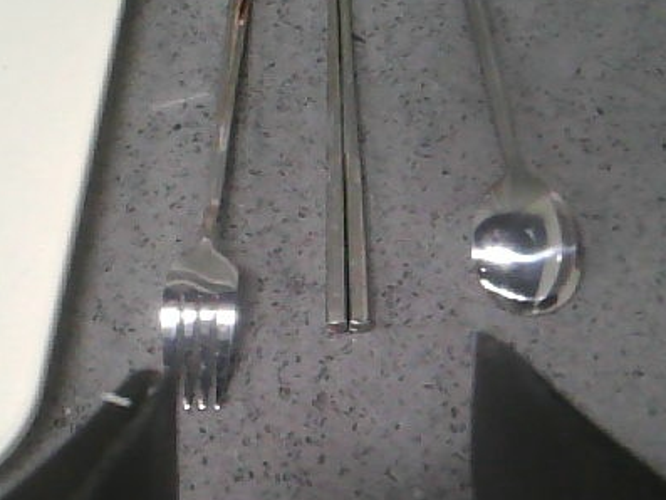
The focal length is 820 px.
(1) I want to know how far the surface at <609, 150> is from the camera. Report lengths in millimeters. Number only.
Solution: 307
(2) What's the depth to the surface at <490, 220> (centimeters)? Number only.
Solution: 29.2
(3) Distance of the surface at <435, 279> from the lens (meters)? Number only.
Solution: 0.281
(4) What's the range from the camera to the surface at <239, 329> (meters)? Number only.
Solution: 0.272
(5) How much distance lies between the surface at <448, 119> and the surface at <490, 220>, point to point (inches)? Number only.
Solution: 1.8
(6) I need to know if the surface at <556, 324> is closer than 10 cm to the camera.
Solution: no
